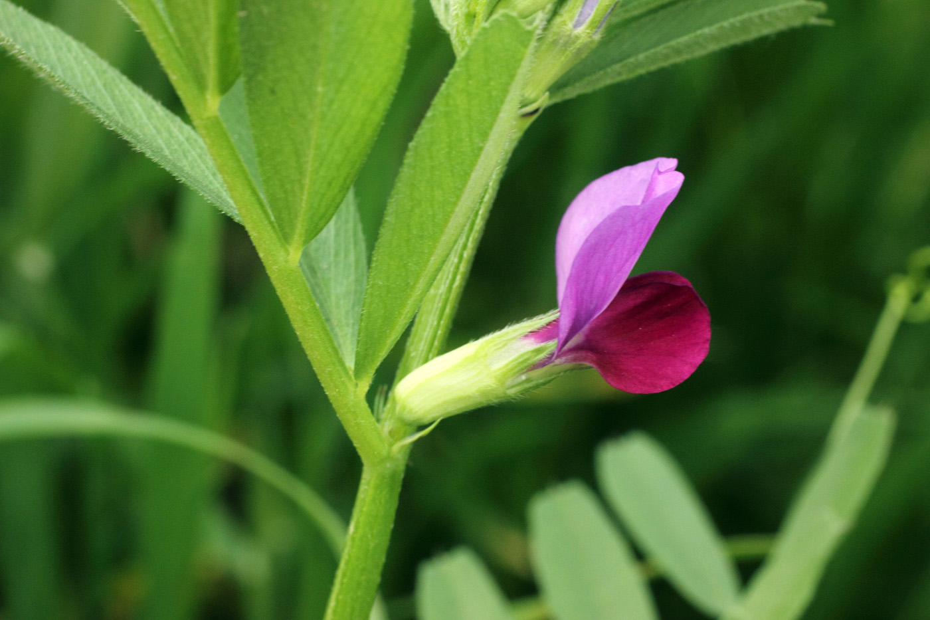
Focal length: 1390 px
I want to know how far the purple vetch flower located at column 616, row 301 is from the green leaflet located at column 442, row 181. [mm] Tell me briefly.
Roughly 15 mm in a straight line.
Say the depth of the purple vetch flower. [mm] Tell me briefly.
95 mm.
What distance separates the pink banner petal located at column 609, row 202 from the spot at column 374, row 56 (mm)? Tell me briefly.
19 mm or so.
